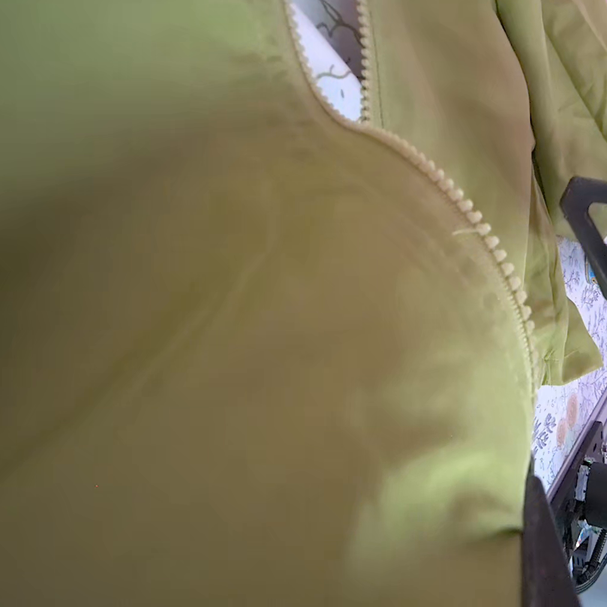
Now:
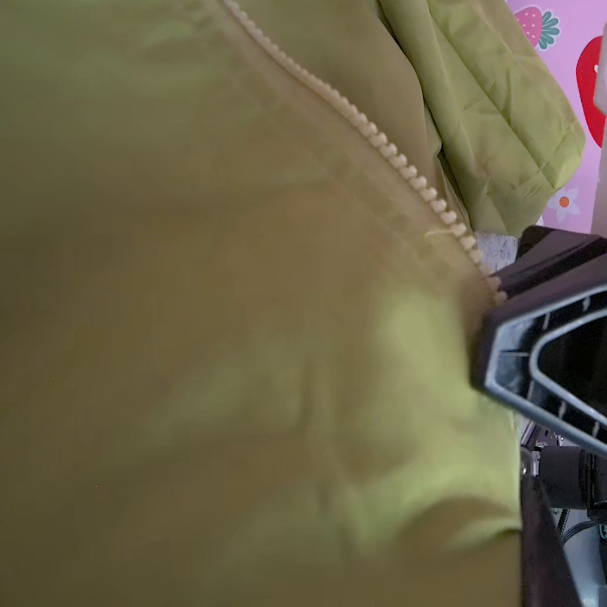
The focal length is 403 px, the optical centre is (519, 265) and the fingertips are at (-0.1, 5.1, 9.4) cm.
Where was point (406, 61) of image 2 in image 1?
[515, 58]
